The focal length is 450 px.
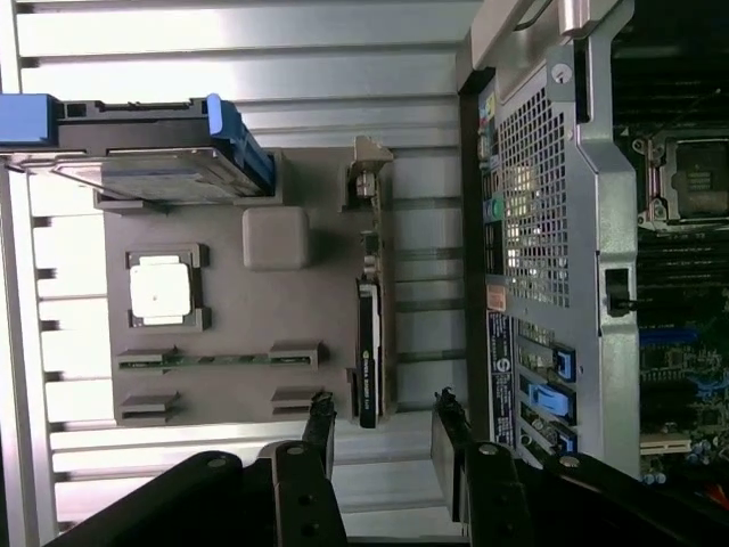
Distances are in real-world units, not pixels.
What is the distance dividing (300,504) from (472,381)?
0.279m

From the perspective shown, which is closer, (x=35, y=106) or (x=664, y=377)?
(x=35, y=106)

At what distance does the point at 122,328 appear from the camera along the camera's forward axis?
33.7 centimetres

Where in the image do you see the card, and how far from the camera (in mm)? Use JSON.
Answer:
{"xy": [367, 342], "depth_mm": 270}

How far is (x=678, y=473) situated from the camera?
0.337 metres

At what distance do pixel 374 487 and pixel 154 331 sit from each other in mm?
208

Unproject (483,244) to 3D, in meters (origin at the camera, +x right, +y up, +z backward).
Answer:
(0.089, 0.026, -0.334)

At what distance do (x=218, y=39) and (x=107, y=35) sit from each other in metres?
0.084

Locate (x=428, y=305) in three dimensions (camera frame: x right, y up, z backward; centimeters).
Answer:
(5.1, -2.1, -35.3)

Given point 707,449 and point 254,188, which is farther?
point 707,449

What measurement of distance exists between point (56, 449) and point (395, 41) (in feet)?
1.356

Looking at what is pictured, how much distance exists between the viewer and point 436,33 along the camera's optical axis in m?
0.343

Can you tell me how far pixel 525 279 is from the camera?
26.1cm

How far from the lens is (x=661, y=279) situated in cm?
33.7

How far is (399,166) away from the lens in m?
0.348

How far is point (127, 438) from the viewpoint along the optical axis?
34.8 cm

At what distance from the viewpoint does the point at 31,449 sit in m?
0.346

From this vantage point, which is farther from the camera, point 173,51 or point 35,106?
point 173,51
